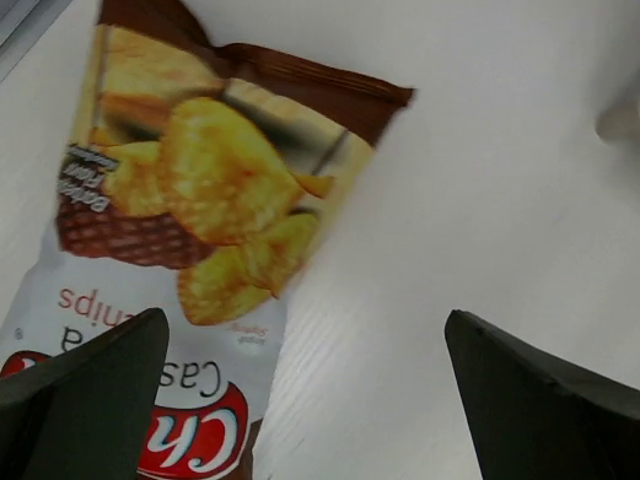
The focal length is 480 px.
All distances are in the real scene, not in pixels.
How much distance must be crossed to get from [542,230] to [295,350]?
0.643 feet

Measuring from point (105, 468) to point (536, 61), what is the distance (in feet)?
1.18

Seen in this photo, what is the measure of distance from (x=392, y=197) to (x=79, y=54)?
216mm

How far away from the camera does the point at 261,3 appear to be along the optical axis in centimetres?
30.9

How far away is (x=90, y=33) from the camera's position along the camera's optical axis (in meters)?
0.29

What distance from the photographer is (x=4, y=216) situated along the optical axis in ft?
0.94

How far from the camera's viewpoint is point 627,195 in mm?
356

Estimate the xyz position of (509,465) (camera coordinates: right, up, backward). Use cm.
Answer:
(4.2, -5.0, -10.3)

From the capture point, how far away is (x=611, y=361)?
0.36m

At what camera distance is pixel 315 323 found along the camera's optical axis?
0.32 metres

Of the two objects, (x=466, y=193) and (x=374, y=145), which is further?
(x=466, y=193)

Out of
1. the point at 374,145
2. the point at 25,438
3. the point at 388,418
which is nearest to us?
the point at 25,438

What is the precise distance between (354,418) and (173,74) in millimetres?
241

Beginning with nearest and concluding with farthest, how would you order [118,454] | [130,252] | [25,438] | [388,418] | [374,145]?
[25,438], [118,454], [130,252], [374,145], [388,418]

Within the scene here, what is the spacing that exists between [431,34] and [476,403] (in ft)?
0.91

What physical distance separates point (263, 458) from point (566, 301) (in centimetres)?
24.4

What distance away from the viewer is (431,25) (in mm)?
328

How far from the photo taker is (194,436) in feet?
0.79

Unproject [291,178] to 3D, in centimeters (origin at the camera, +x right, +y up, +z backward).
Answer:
(-1.4, 3.0, -23.8)

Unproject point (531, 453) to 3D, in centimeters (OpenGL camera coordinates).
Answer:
(4.2, -4.2, -9.3)

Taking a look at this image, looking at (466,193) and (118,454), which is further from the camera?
(466,193)

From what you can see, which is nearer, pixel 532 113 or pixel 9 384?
pixel 9 384

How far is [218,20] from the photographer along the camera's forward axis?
1.001 feet
